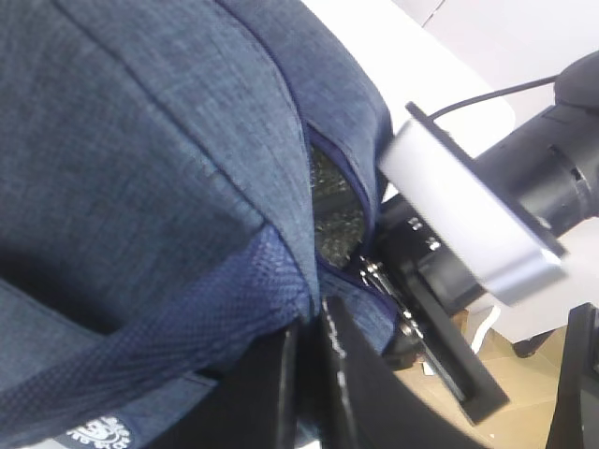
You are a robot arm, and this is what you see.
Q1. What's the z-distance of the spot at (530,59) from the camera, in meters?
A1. 0.801

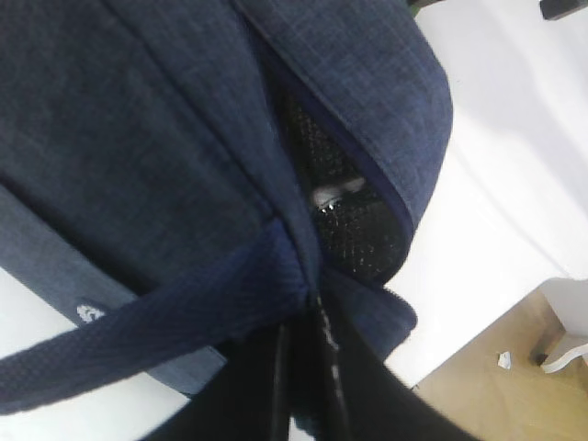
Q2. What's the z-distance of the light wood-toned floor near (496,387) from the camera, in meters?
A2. 1.280

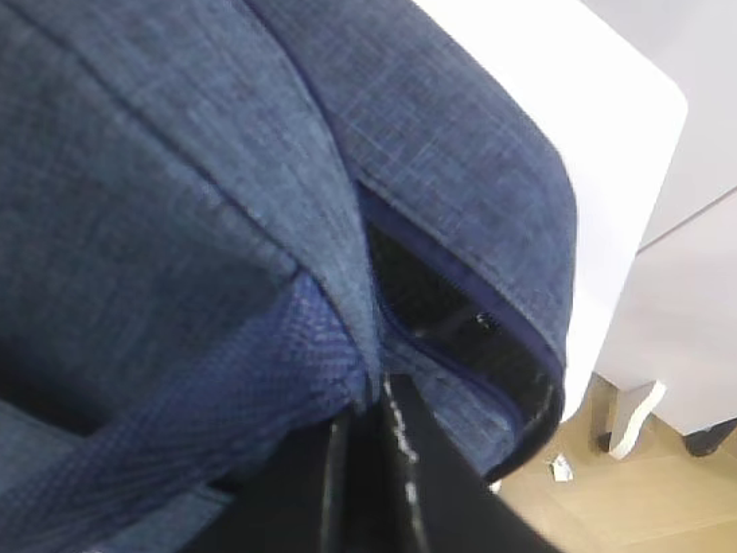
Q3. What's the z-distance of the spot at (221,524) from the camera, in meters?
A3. 0.078

